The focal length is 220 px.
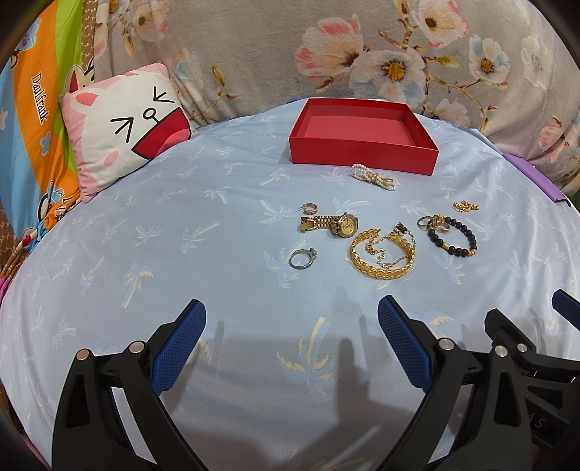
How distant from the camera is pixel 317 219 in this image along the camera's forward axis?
223 mm

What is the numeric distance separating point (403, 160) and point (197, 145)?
431 mm

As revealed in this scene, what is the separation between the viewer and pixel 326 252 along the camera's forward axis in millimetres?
199

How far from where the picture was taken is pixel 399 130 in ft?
1.37

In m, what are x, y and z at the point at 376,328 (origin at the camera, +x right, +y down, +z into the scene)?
(0.061, 0.065, 0.138)

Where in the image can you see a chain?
[383, 253]

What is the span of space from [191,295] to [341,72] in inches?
23.49

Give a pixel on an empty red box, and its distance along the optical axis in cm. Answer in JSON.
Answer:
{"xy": [362, 142], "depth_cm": 29.9}

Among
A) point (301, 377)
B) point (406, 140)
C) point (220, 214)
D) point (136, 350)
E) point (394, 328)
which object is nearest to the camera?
point (136, 350)

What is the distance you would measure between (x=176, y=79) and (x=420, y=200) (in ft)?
2.41

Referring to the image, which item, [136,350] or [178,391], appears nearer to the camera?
[136,350]

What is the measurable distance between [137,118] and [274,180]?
41.0cm

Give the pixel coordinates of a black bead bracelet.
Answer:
(451, 239)

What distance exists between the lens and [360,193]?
273 mm

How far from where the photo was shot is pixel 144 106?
1.313 ft

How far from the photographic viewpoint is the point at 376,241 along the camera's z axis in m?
0.20

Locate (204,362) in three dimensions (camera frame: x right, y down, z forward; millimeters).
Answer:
(-58, 87, 126)

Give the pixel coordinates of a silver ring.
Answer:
(302, 258)

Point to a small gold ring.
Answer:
[309,208]

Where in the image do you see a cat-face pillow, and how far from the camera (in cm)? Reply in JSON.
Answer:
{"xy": [127, 126], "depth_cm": 37.7}

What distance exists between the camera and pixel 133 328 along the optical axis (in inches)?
5.59

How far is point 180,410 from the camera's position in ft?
0.32

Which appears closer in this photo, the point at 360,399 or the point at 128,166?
the point at 360,399
